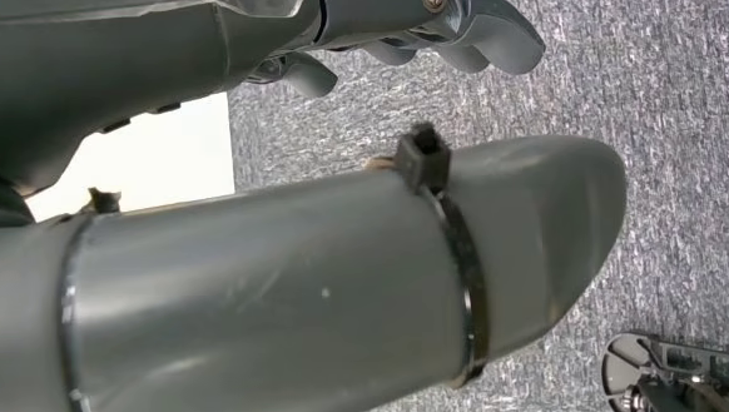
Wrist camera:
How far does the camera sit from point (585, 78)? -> ~26.4 inches
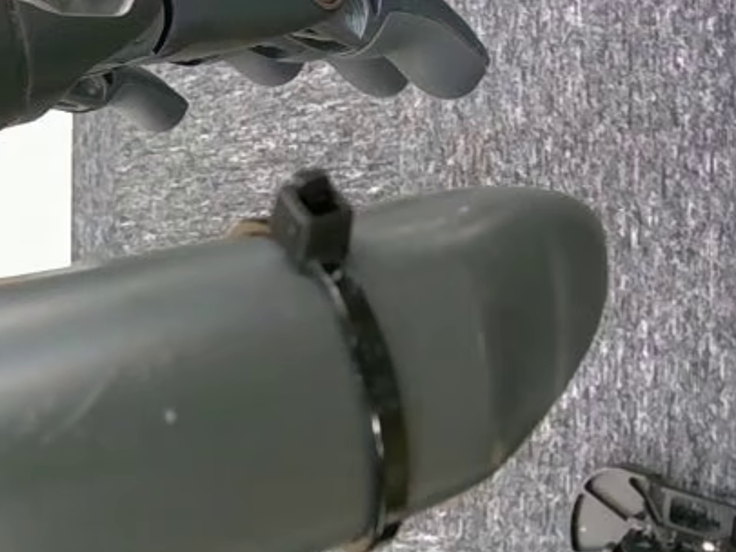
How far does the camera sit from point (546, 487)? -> ~28.6 inches
